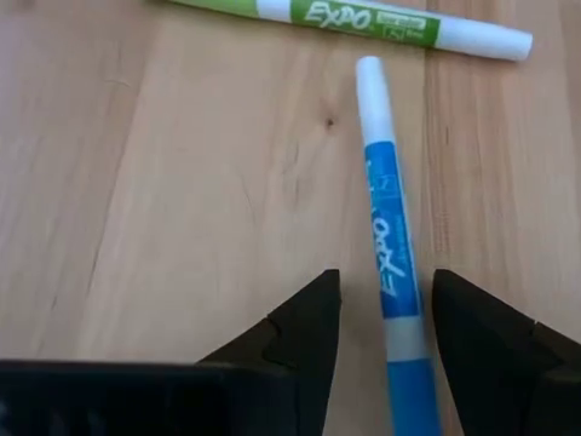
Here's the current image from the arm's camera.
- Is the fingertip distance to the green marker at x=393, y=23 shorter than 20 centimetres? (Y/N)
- Y
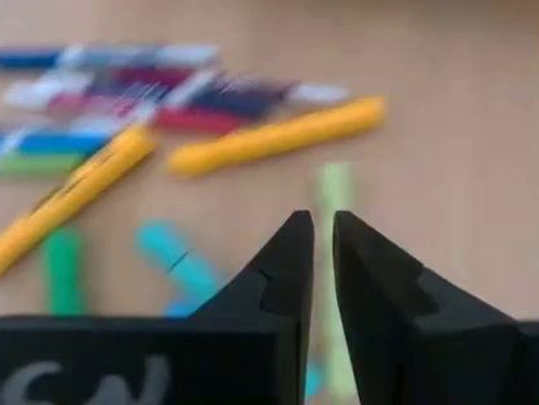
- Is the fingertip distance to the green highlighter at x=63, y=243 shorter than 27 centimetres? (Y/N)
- Y
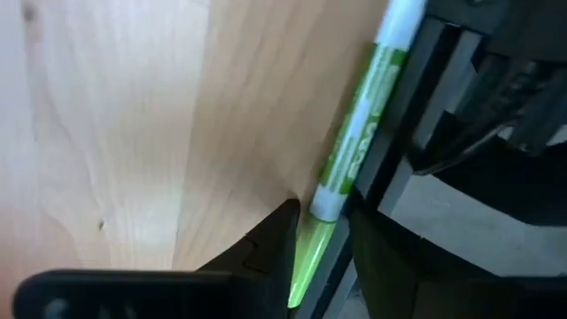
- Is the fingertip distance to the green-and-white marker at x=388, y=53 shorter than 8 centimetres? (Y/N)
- Y
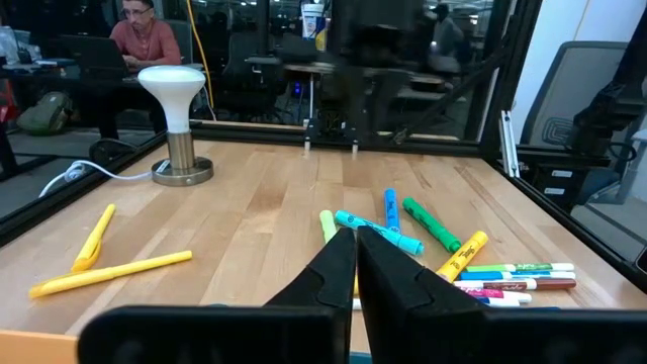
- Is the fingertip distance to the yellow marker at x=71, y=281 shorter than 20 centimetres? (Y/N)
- N
